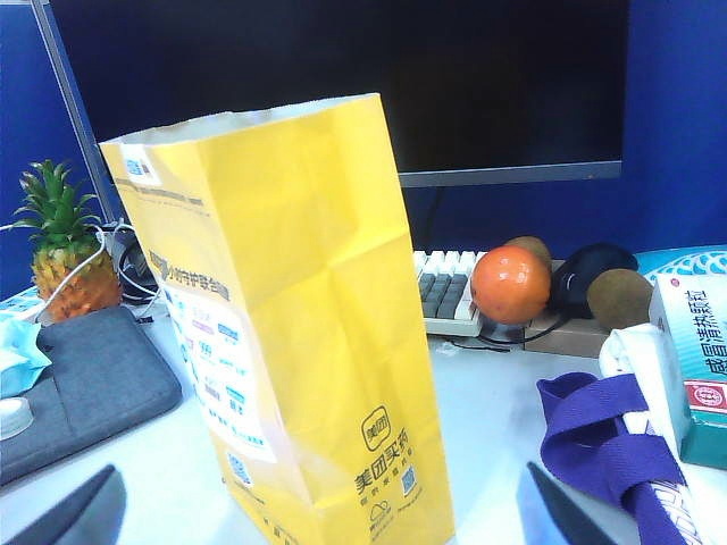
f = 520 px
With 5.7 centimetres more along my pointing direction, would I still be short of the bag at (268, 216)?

Yes.

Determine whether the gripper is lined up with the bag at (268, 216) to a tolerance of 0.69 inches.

No.

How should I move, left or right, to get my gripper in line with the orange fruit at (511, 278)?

right

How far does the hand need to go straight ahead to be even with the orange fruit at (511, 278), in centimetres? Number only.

36.2

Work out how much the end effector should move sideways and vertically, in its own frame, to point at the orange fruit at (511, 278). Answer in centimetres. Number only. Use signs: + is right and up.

(13.8, -18.6)

